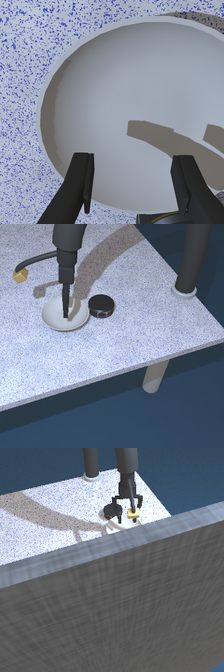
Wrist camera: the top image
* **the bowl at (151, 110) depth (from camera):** 0.191 m
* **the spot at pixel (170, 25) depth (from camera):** 0.140 m
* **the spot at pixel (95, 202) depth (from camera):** 0.200 m
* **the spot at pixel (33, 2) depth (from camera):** 0.163 m
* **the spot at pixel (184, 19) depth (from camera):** 0.135 m
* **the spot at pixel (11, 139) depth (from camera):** 0.213 m
